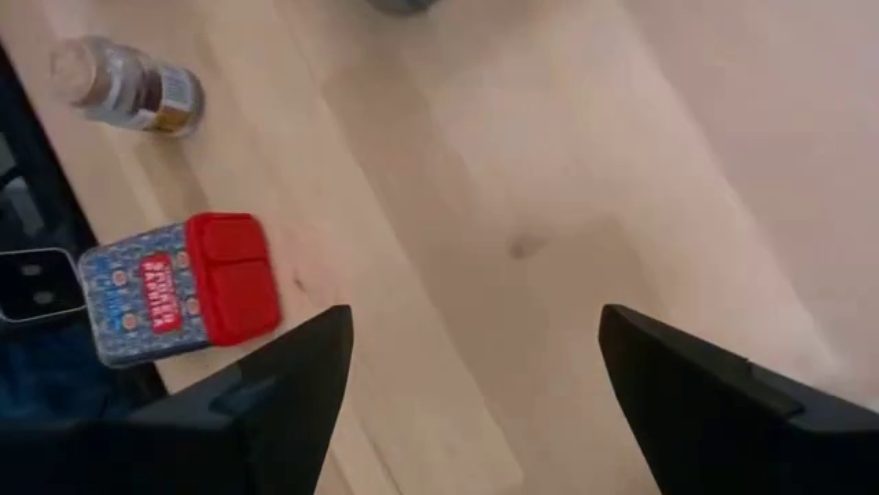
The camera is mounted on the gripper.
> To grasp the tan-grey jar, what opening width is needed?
4.1 cm
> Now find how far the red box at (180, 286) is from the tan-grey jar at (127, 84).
10.1 cm
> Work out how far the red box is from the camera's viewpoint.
21.7 cm
